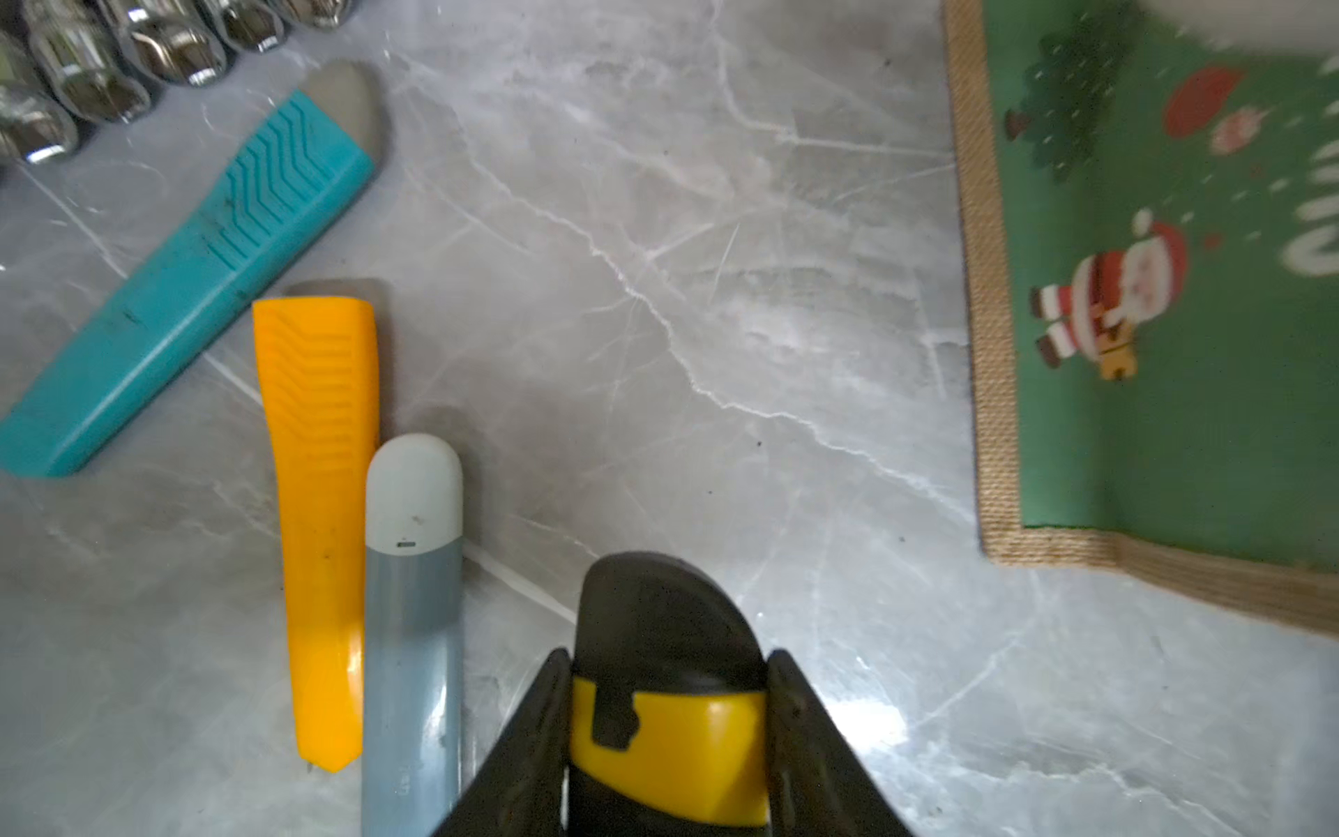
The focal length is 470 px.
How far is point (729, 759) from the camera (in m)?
0.076
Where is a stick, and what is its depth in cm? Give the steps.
Location: (414, 579)
Edge pixels: (365, 635), (463, 635)
Size in pixels = 463 - 365 = 98 px
Physical size: about 2.9 cm
Depth = focal length * physical size / size in pixels = 470 * 2.9 / 98 = 13.9 cm
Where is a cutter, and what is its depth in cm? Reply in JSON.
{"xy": [195, 283], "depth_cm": 14.7}
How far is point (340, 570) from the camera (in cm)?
14.5
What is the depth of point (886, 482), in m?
0.181
